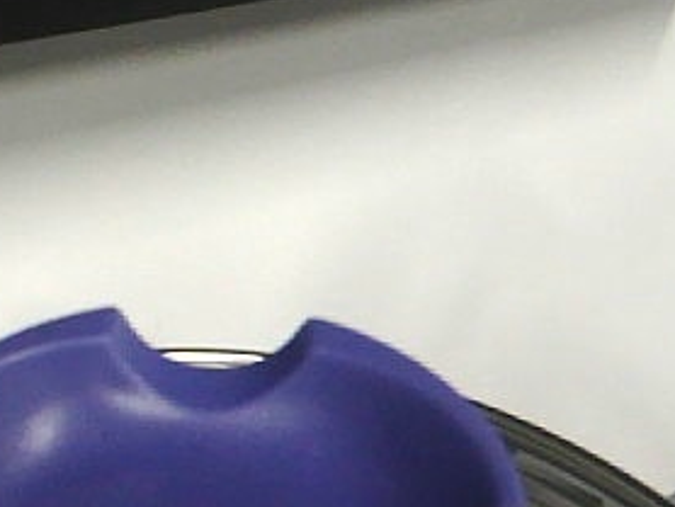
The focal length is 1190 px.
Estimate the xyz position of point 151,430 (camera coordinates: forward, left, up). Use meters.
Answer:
(0.114, 0.018, -0.017)

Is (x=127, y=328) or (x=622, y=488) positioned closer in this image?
(x=127, y=328)

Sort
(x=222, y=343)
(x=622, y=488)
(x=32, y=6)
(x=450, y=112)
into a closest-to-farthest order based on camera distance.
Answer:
(x=622, y=488) < (x=32, y=6) < (x=222, y=343) < (x=450, y=112)

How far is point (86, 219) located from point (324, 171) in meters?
0.091

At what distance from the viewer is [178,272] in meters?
0.369

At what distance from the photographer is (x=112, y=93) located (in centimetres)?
33.2

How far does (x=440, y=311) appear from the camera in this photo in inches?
18.21

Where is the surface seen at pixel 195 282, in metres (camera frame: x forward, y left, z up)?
(0.375, 0.045, -0.009)

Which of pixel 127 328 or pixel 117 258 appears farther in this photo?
pixel 117 258

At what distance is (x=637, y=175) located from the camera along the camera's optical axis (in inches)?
20.38

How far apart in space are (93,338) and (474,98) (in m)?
0.336

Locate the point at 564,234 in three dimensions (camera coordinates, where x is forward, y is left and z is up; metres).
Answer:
(0.498, -0.090, 0.008)

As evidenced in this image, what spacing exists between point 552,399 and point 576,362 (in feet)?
0.063

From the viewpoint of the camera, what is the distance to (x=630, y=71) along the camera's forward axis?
0.493 m

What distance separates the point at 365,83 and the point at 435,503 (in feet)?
0.992

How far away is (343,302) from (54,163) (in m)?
0.133

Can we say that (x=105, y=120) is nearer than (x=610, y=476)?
No

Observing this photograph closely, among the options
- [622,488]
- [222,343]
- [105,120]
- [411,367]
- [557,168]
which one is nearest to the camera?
[411,367]

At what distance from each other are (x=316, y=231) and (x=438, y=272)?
6.8 centimetres

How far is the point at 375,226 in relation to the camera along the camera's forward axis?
1.390 ft

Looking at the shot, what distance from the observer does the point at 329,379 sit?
0.117 meters

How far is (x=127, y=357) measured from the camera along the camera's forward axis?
116 mm

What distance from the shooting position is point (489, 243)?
469 mm
